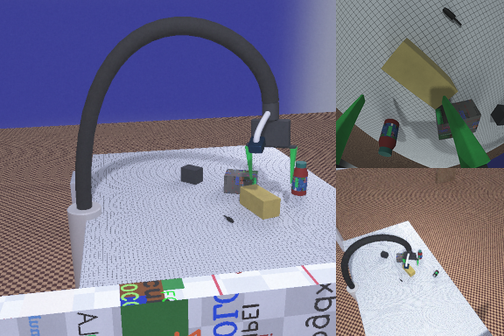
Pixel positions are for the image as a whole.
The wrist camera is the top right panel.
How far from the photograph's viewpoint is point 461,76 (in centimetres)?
21.1

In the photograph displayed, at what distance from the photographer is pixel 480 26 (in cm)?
16.0

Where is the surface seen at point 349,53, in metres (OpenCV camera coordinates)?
(-0.143, -0.061, 0.178)

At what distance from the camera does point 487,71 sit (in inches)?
8.10

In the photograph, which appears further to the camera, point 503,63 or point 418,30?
point 503,63

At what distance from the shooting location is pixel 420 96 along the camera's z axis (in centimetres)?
17.0

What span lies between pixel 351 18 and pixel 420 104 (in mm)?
234

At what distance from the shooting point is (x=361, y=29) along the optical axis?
158 mm

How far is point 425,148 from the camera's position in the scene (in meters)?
0.358

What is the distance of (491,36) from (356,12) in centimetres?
26.3

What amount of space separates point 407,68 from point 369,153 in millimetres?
2632

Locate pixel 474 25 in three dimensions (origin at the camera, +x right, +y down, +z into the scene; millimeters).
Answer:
(101, -104, 160)

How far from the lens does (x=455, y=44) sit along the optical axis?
178 mm

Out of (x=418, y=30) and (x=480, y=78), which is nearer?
(x=418, y=30)

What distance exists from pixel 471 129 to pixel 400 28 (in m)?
0.253

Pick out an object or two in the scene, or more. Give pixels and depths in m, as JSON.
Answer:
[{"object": "plug", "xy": [451, 15], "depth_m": 0.144}, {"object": "block", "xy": [502, 115], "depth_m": 0.229}, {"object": "box", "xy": [419, 74], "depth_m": 0.151}, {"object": "bottle", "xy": [388, 137], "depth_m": 0.217}]

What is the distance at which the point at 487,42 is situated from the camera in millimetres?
175
